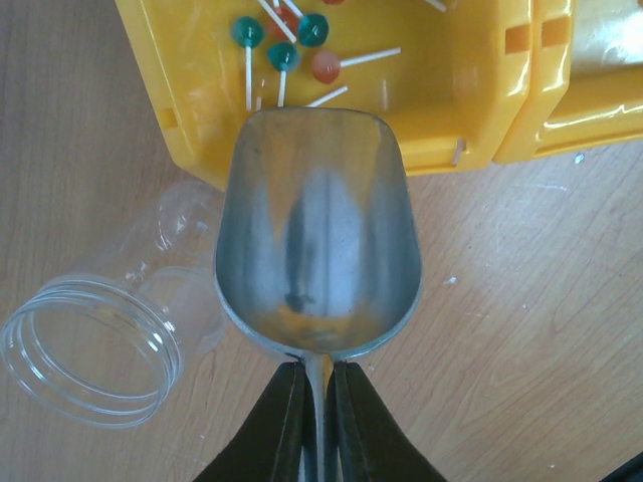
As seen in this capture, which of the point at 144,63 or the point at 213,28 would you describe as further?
the point at 213,28

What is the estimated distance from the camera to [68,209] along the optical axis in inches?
9.94

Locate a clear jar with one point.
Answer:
[95,346]

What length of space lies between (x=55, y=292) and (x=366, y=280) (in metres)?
0.111

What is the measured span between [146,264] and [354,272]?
193 millimetres

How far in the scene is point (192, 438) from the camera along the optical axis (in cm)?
35.3

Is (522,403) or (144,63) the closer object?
(144,63)

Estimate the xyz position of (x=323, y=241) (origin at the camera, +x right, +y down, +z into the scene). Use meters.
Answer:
(0.002, -0.001, 0.125)

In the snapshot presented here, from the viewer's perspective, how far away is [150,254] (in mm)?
262

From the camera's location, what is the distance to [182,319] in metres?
0.287

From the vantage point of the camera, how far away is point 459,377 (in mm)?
280

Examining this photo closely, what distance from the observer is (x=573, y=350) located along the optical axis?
0.845 feet

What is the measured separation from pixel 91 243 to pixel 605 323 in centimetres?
33.8

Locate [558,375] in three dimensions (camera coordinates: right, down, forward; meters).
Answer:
(0.166, 0.091, 0.269)

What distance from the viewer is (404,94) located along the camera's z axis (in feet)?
0.644

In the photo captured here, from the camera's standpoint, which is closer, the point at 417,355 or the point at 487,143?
the point at 487,143

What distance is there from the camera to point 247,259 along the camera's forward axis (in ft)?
0.400
